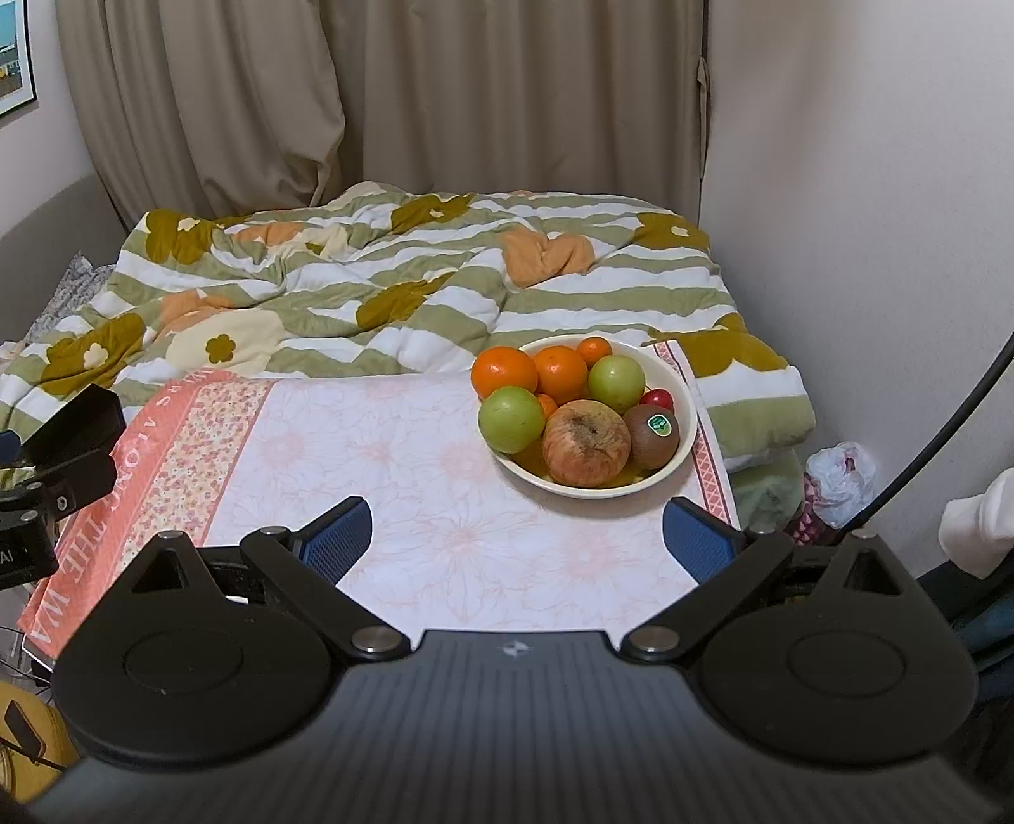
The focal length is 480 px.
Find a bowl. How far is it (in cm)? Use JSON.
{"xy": [688, 438], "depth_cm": 39.3}
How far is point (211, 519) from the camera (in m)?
0.378
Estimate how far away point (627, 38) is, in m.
1.089
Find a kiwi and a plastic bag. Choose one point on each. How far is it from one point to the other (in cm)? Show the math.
Kiwi: at (651, 436), depth ≈ 38.4 cm
Plastic bag: at (840, 473), depth ≈ 69.2 cm
Offset across the image ≈ 47.7 cm
Depth offset = 69.2 - 38.4 = 30.8 cm
Total distance = sqrt(offset across the image^2 + depth offset^2) = sqrt(47.7^2 + 30.8^2) = 56.8 cm
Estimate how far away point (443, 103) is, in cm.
125.9
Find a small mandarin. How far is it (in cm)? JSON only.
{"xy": [594, 350], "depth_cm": 46.7}
